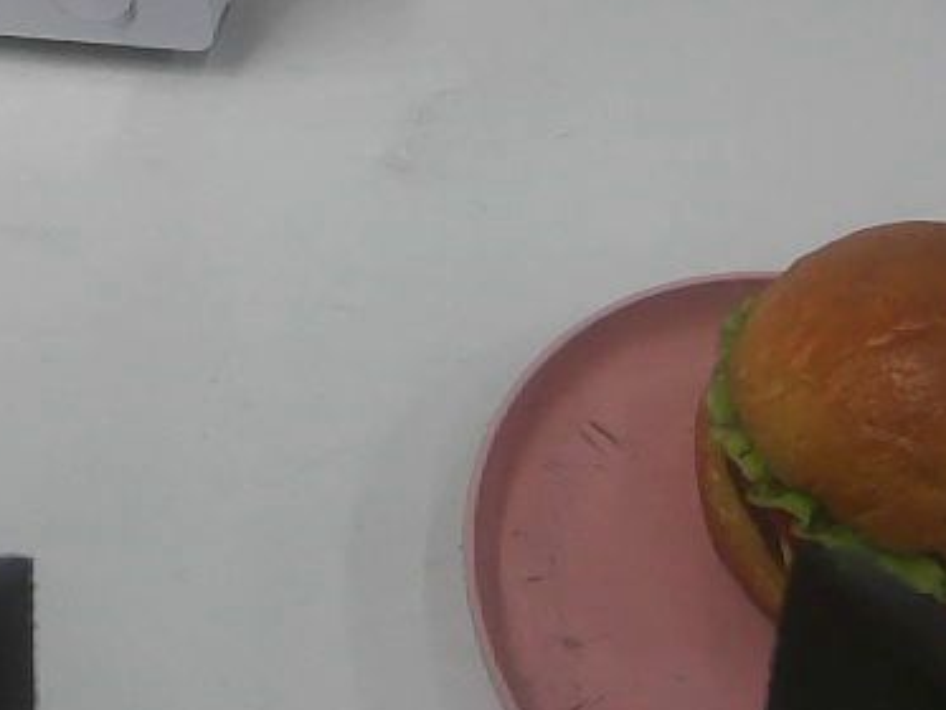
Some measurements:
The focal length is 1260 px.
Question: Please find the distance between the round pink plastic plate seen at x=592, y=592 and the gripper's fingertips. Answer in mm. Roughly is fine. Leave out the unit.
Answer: 268

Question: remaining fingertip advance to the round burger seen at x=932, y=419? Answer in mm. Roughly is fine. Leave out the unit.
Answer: 167

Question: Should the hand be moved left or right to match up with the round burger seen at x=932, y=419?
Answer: right

